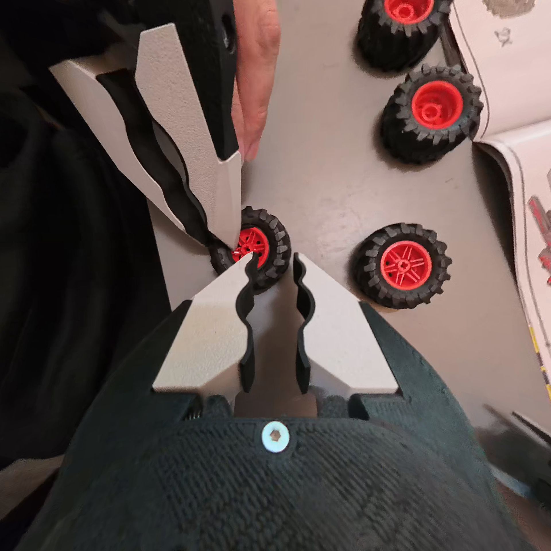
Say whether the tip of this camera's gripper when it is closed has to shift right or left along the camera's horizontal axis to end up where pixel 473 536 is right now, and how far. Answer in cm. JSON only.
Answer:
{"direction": "right", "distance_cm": 3.2}

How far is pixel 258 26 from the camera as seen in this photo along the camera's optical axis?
0.312 ft

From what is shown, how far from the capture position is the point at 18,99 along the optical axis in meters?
0.212

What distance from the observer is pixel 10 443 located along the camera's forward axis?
17.6 centimetres

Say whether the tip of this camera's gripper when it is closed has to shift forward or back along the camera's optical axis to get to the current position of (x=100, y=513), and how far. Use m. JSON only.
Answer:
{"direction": "back", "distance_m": 0.113}

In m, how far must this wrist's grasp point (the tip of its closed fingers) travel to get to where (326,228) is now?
0.048

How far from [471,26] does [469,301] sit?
194 millimetres

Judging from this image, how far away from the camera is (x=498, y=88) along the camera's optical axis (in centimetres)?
15.6

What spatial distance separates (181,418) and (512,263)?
0.222 m

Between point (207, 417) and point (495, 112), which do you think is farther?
point (495, 112)

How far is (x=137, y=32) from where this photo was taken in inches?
3.33

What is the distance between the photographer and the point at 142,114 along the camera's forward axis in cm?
10.6

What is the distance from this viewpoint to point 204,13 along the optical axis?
67 mm

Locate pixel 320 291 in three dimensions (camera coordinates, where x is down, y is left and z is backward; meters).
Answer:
(0.007, -0.019, -0.099)

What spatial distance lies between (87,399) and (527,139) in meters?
0.384

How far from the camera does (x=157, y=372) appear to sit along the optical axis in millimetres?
66

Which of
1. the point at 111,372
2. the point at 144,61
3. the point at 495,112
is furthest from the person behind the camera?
the point at 111,372

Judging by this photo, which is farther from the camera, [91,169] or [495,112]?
[91,169]

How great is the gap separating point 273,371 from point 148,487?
134 mm

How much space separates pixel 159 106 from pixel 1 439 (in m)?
0.257

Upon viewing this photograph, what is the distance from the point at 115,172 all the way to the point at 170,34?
21.6cm

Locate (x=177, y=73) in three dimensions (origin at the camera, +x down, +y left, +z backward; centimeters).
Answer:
(-7.0, 3.4, -8.0)

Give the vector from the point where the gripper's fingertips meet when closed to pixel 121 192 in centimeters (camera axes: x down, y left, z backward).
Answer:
(-7.1, 15.9, -8.5)

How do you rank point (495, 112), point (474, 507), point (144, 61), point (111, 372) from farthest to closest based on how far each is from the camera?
1. point (111, 372)
2. point (495, 112)
3. point (144, 61)
4. point (474, 507)

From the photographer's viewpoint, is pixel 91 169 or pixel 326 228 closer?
pixel 326 228

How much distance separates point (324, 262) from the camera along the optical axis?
172mm

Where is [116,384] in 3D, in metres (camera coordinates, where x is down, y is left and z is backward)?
(0.030, 0.043, -0.063)
